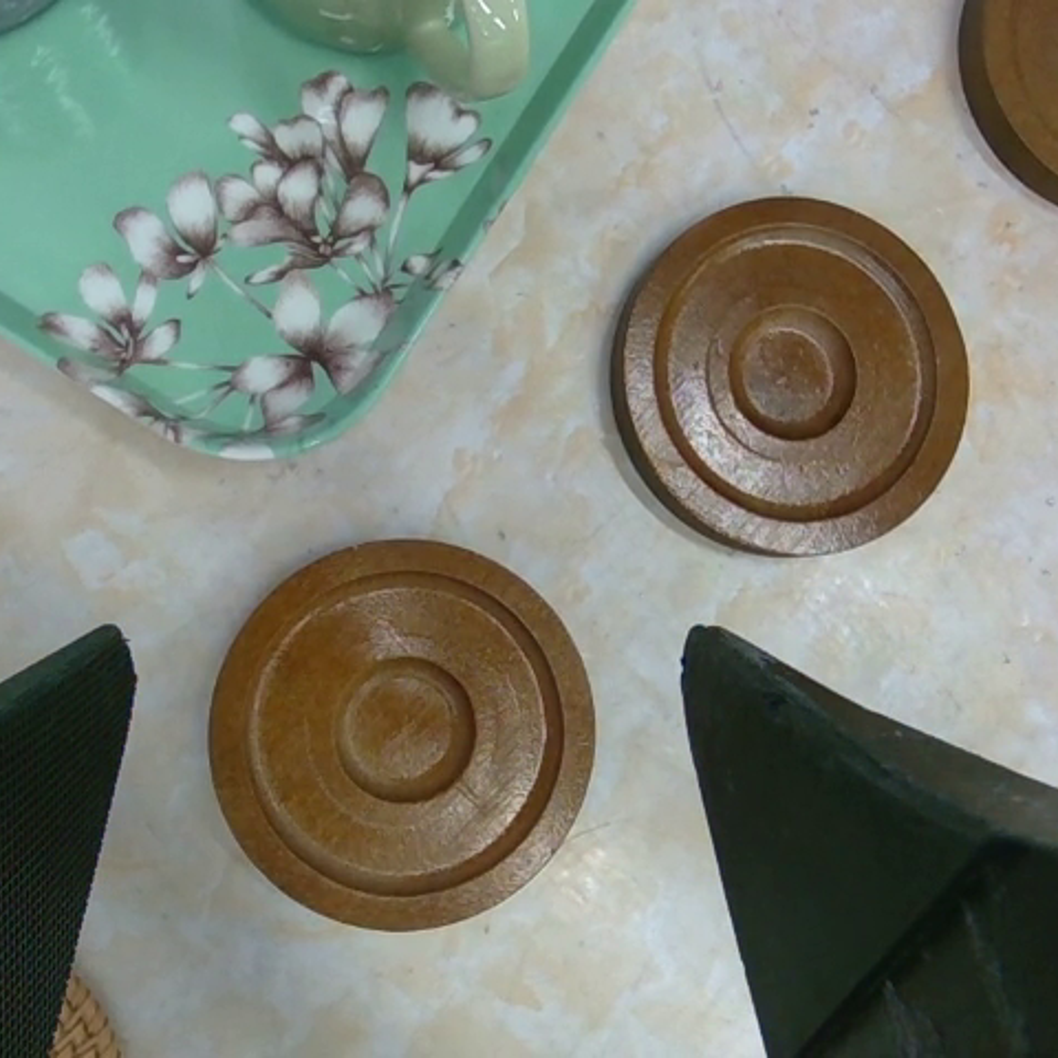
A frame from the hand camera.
Determine whether the brown coaster @ (x=400, y=721) is narrower than 23 centimetres. (Y/N)

Y

From this vantage point, how far off is the green floral tray? Write numbers in words.

twenty-eight centimetres

How far would I have to move to get from the brown coaster @ (x=400, y=721) to the green floral tray @ (x=192, y=192) in a straight line? Write numbers in words.

seventeen centimetres

